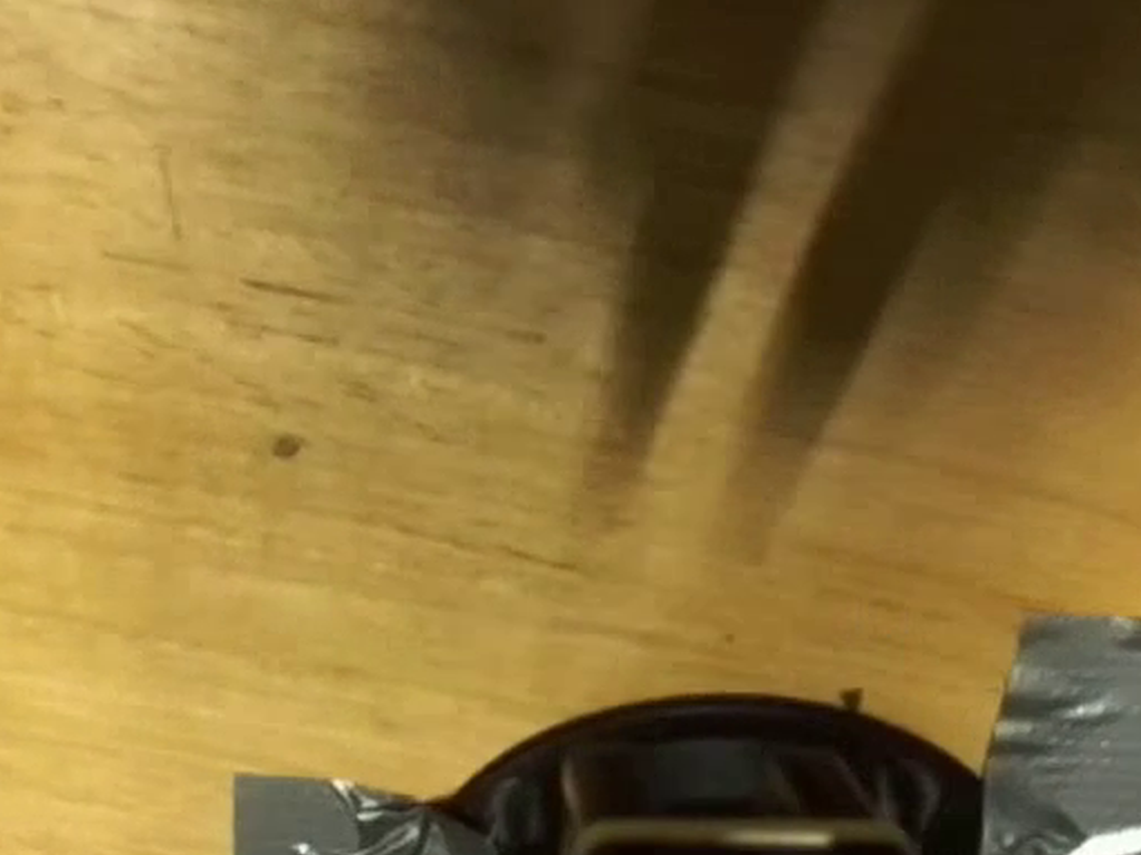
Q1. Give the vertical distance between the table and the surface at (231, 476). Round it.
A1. Its height is 0 centimetres.

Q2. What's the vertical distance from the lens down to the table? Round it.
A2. The camera is at 19 centimetres.

